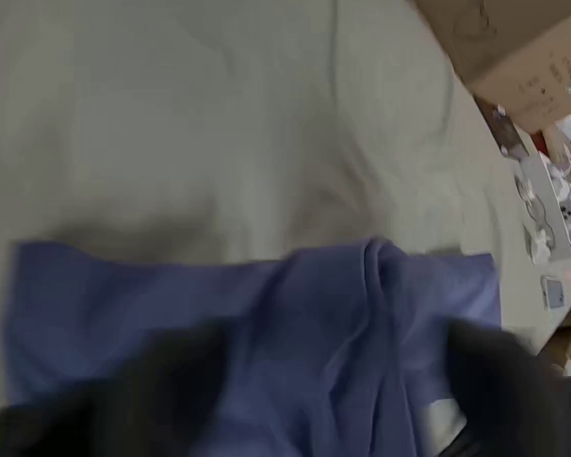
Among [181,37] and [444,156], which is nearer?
[181,37]

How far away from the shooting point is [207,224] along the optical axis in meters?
0.186

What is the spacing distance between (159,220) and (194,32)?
0.579 ft

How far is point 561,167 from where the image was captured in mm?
515

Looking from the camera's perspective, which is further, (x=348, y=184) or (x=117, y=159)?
(x=348, y=184)

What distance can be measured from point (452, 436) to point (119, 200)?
15.07 inches

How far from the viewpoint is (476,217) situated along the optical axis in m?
0.361

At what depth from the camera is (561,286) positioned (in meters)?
0.509

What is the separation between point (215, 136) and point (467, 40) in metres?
0.668

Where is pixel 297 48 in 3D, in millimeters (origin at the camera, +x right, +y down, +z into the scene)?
(7, -193, 274)

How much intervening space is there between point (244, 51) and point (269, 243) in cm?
18.1

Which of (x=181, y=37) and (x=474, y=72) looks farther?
(x=474, y=72)

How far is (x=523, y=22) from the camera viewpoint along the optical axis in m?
0.358

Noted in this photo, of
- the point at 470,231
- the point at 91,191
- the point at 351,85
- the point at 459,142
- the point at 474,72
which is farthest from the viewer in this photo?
the point at 474,72

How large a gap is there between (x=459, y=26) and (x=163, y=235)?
774 millimetres

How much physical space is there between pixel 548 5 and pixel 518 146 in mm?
394

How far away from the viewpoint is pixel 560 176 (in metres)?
0.492

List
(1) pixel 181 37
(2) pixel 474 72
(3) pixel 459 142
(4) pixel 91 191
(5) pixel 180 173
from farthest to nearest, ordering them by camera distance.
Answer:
1. (2) pixel 474 72
2. (3) pixel 459 142
3. (1) pixel 181 37
4. (5) pixel 180 173
5. (4) pixel 91 191

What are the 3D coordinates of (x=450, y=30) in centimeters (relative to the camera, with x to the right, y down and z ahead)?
(39.8, -49.7, 52.6)

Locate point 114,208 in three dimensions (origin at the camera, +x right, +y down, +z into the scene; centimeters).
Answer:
(-10.5, -0.9, 16.0)

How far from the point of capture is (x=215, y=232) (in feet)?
0.614

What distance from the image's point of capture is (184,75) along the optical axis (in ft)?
0.669

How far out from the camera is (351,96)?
29.3cm
